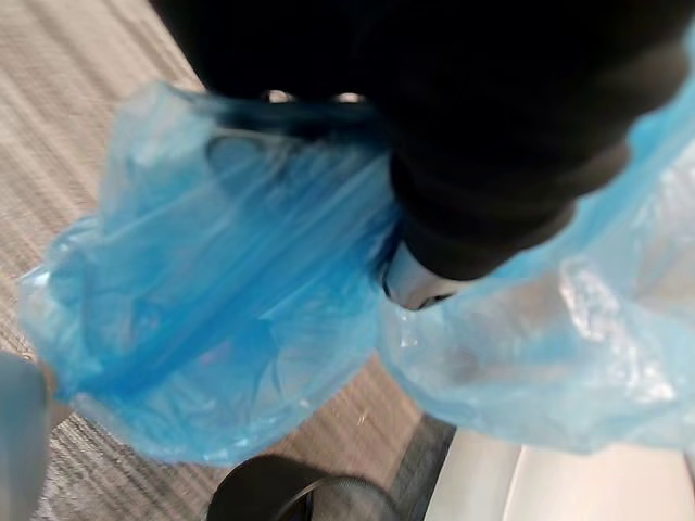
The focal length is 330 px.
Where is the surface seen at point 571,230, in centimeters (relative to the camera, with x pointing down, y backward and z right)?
(-1.7, -14.6, 9.4)

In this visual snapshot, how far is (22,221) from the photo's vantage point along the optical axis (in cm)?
45.2

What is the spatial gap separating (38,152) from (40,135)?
2.9cm

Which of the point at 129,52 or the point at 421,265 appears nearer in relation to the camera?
the point at 421,265

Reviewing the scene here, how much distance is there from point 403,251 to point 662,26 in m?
0.054

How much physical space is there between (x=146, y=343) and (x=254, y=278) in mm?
38

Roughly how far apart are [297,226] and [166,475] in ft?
1.865

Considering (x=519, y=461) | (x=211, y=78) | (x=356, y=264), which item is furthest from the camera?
(x=519, y=461)

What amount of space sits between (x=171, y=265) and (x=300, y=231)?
0.124 feet

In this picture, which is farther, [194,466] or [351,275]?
[194,466]

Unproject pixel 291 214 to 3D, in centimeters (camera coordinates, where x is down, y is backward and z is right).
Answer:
(-1.4, -8.4, -1.7)

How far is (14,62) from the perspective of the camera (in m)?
0.485

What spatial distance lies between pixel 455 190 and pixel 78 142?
67.4 cm

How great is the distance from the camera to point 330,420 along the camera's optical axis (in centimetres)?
64.8

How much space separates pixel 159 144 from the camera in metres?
0.079

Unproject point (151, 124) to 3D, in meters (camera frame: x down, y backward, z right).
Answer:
(-0.036, -0.082, -0.051)

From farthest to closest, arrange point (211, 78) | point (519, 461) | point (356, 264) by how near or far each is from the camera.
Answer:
point (519, 461) → point (356, 264) → point (211, 78)

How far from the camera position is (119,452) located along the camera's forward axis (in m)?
0.454

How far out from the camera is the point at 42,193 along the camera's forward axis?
1.550 ft

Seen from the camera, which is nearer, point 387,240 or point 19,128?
point 387,240

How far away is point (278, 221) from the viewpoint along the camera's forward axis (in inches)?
3.35

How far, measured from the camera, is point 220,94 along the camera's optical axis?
0.072m

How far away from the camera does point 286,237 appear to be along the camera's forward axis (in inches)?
3.40
